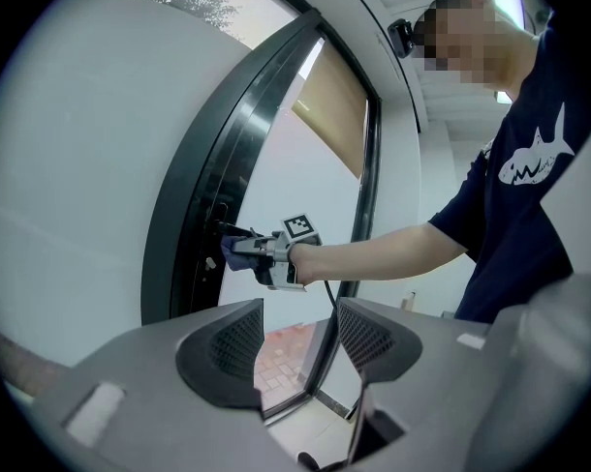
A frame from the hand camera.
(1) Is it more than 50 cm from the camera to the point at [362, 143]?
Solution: yes
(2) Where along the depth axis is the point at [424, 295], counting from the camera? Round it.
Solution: From the lens, the point at [424, 295] is about 86 cm away.
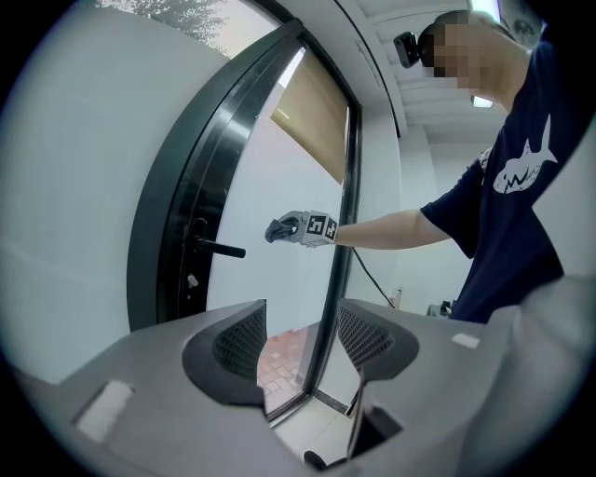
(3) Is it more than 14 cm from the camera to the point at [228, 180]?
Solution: yes
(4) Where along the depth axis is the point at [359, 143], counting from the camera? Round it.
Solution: From the lens, the point at [359, 143] is about 96 cm away.
